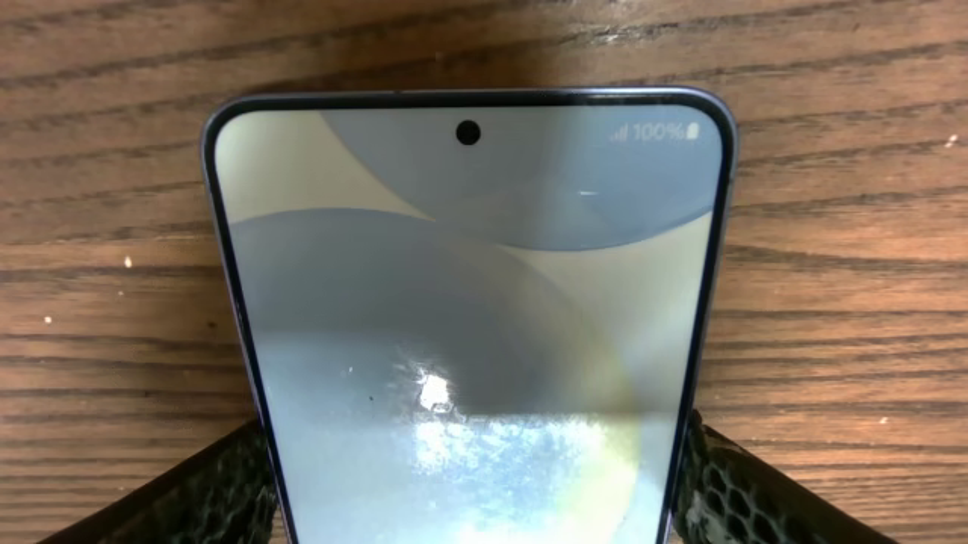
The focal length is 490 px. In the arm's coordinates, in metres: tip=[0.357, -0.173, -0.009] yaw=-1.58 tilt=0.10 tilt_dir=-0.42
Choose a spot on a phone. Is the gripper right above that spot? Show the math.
Phone: pixel (472, 231)
Where the gripper would land: (480, 446)
Error right in the image ≈ -0.002 m
Error up in the image ≈ 0.046 m
Image right, in the arm's axes = (cos(yaw), sin(yaw)) = (cos(-1.58), sin(-1.58)) = (-0.009, -1.000)
Image up, in the arm's axes = (-sin(yaw), cos(yaw)) = (1.000, -0.009)
Move = error right · image right + error up · image up = -0.002 · (-0.009, -1.000) + 0.046 · (1.000, -0.009) = (0.046, 0.002) m
Goal = tip + move = (0.357, -0.173) + (0.046, 0.002) = (0.403, -0.171) m
Length of the move = √(0.046² + 0.002²) = 0.046 m
Lined up (within 0.02 m)? 0.046 ≥ 0.02, so no
